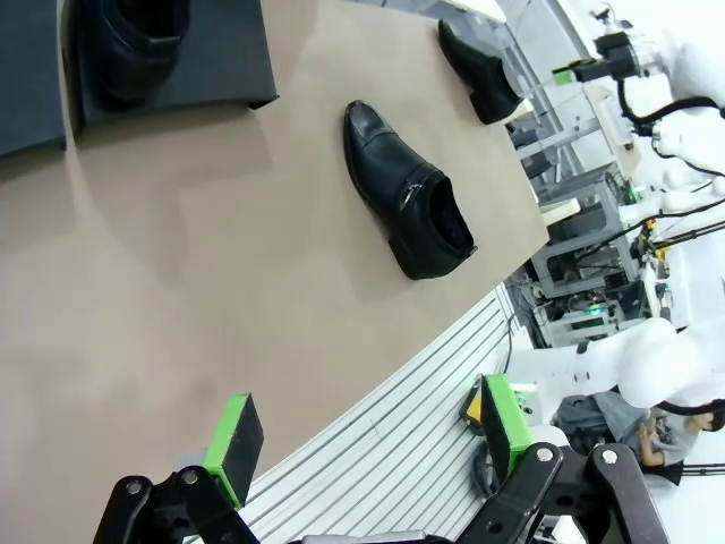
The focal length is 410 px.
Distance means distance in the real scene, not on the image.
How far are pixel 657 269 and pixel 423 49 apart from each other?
2.421 metres

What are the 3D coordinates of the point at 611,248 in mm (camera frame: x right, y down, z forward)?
(1590, -191, 2319)

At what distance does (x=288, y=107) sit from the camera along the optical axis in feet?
1.646

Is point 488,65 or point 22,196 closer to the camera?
point 22,196

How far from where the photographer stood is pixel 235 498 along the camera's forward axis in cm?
10.3

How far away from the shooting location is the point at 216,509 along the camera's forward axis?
84 mm

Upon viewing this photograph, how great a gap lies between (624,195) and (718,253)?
30.32 inches

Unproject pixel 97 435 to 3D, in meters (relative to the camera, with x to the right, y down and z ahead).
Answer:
(-0.232, 0.138, 0.290)

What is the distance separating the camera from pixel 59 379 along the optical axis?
27.9cm

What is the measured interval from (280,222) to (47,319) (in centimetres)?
27.3

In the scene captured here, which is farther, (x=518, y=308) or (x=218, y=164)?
(x=518, y=308)

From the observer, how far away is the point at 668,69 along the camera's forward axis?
51.8 cm

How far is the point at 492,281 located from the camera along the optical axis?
0.718 meters

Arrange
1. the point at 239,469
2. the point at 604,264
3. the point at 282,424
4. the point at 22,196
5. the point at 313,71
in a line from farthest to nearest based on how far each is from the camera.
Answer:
the point at 604,264 → the point at 313,71 → the point at 282,424 → the point at 22,196 → the point at 239,469

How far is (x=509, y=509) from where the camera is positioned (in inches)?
2.97

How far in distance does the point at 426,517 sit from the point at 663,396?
507mm

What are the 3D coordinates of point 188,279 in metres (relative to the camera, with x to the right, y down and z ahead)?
(-0.171, 0.001, 0.379)

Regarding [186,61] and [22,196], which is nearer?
[22,196]

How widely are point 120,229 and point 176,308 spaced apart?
9.4 centimetres

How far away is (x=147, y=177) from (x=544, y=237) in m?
0.847

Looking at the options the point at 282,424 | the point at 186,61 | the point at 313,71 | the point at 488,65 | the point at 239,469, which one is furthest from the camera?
the point at 488,65

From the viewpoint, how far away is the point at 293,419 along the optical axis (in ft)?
1.378

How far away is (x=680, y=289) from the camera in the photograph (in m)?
2.075
